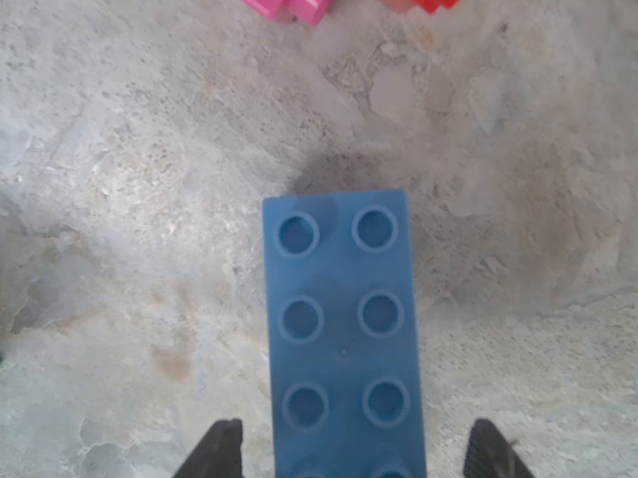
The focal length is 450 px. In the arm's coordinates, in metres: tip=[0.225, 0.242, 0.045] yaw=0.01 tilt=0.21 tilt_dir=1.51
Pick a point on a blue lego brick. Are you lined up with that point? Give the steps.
Blue lego brick: pixel (349, 444)
Spot straight below the gripper: (354, 437)
Gap right in the picture ≈ -0.001 m
Gap up in the picture ≈ 0.004 m
Picture right, in the arm's axes = (cos(yaw), sin(yaw)) = (cos(0.01), sin(0.01)) = (1.000, 0.010)
Picture up, in the arm's axes = (-sin(yaw), cos(yaw)) = (-0.010, 1.000)
Move = gap right * picture right + gap up * picture up = -0.001 * (1.000, 0.010) + 0.004 * (-0.010, 1.000) = (-0.001, 0.004) m
New position = tip + move = (0.225, 0.242) + (-0.001, 0.004) = (0.224, 0.246) m
Distance to move = sqrt((-0.001)^2 + 0.004^2) = 0.004 m
Lined up (within 0.02 m)? 0.004 < 0.02, so yes
